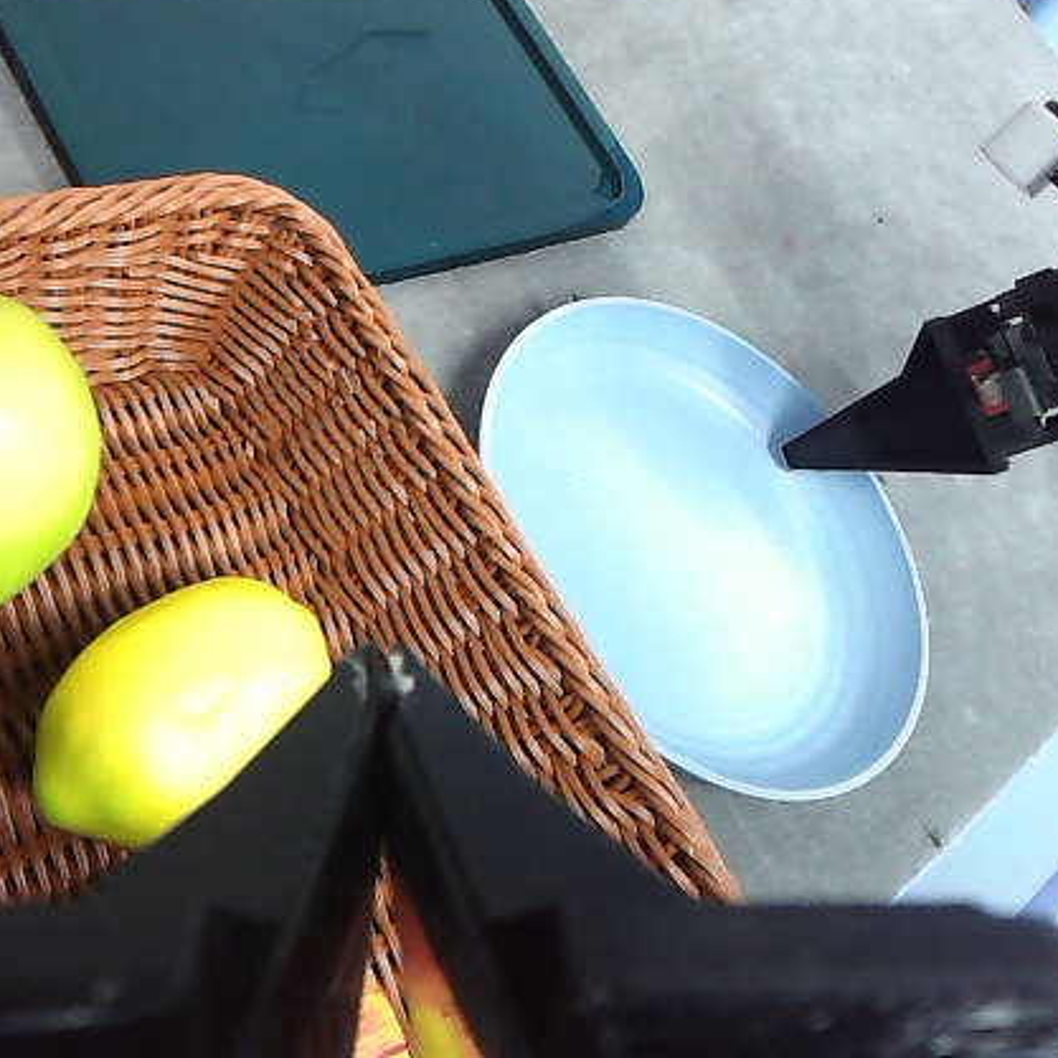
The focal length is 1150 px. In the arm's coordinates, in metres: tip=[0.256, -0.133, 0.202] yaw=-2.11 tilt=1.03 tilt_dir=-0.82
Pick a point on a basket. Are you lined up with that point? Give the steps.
Basket: at (389, 501)
Going straight down, the gripper lands at: (54, 988)
Error right in the image ≈ 0.070 m
Error up in the image ≈ 0.130 m
Image right, in the arm's axes = (cos(yaw), sin(yaw)) = (cos(-2.11), sin(-2.11)) = (-0.513, -0.858)
Image up, in the arm's axes = (-sin(yaw), cos(yaw)) = (0.858, -0.513)
Move = error right × image right + error up × image up = 0.070 × (-0.513, -0.858) + 0.130 × (0.858, -0.513) = (0.076, -0.127) m
Target = tip + move = (0.256, -0.133) + (0.076, -0.127) = (0.332, -0.260) m
Distance to move = √(0.076² + (-0.127)²) = 0.148 m
Lined up (within 0.02 m)? 0.148 ≥ 0.02, so no
